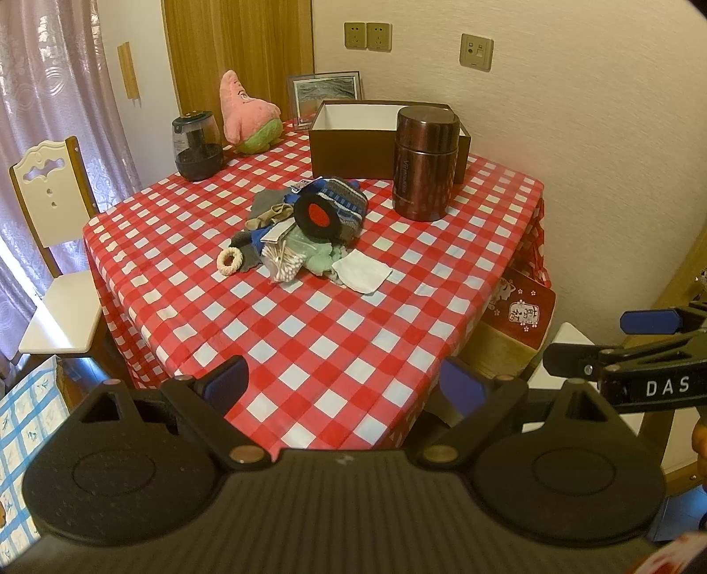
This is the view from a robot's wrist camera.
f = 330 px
### If the tall brown canister is going to bump into the pink starfish plush by moving sideways, it has to move which way in the picture, right or left?
Left

### If the dark jar started tipping sideways toward the tall brown canister, which side of the dark jar, right or left as the camera sees it, would need a brace?
Right

